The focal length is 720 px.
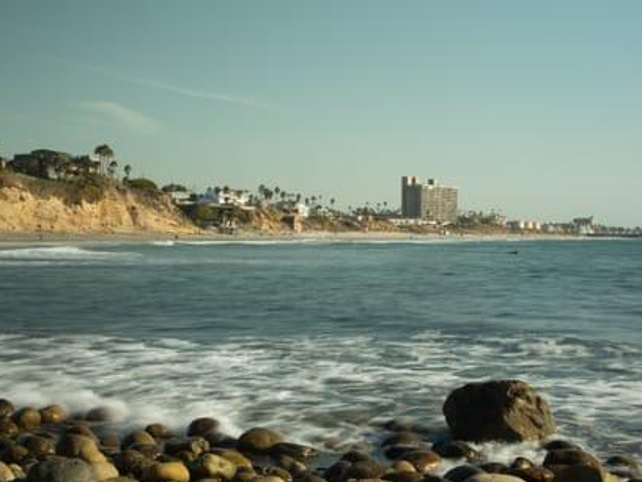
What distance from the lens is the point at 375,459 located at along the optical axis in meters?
7.82

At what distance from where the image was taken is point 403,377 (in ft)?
39.7

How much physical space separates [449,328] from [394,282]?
60.9 feet

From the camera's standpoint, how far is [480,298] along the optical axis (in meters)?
28.4

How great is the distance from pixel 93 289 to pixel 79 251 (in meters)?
40.4

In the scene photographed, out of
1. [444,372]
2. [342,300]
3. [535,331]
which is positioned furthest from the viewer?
[342,300]

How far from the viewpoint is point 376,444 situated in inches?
329

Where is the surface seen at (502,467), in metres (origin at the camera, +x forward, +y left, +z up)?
(7.07, -1.81, -2.25)

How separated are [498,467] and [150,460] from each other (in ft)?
11.1

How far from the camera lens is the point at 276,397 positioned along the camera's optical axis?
1069cm

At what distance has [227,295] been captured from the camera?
2789cm

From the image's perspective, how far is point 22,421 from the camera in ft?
30.3

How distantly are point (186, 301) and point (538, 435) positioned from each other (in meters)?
18.4

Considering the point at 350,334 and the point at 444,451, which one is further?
the point at 350,334

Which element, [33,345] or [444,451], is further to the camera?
[33,345]

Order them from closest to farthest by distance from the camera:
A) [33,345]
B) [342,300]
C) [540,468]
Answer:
1. [540,468]
2. [33,345]
3. [342,300]

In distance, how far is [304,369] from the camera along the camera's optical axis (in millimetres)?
12872

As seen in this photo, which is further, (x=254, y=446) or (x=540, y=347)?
(x=540, y=347)

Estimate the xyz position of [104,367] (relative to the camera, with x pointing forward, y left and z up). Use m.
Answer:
(12.89, 3.75, -2.21)

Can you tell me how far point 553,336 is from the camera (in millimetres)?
17361

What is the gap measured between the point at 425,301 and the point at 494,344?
1069cm

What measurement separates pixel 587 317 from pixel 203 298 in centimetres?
1328

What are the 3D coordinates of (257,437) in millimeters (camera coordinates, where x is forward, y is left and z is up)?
(8195, 711, -2204)
